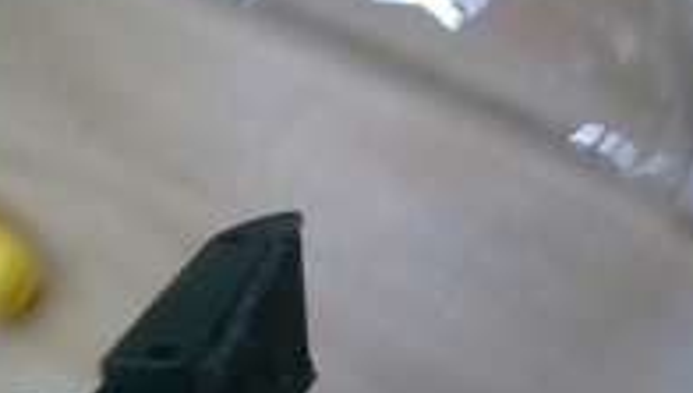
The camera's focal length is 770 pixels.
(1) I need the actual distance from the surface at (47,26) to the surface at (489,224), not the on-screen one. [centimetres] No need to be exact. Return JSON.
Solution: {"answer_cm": 13}
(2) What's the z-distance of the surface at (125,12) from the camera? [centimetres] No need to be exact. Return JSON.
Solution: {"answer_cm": 21}
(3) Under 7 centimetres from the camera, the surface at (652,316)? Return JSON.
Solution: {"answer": false}
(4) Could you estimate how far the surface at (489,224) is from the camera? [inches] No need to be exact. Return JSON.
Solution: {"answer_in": 6}
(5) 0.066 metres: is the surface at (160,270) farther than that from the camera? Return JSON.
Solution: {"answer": true}
